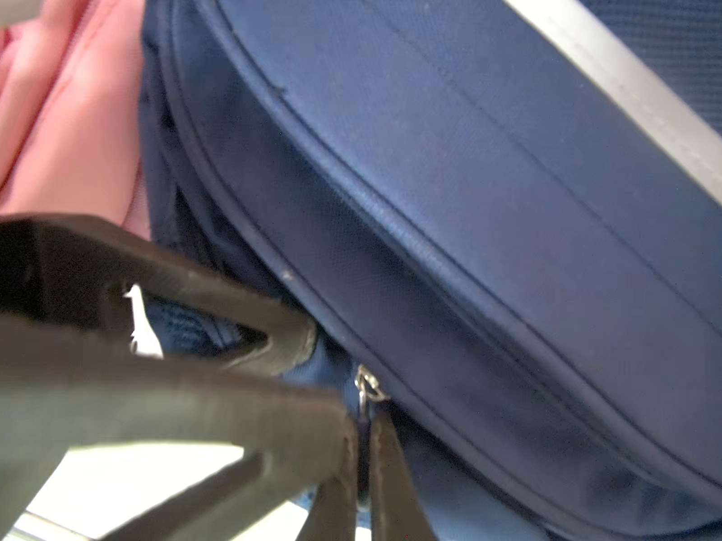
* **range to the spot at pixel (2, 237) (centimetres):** 7.3
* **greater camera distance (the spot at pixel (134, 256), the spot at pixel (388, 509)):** spot at pixel (134, 256)
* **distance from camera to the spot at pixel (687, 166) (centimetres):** 7.8
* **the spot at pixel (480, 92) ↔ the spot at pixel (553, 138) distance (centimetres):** 2.2
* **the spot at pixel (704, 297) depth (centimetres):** 8.2
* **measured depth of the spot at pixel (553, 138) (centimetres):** 7.7
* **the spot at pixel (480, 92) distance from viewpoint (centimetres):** 7.6
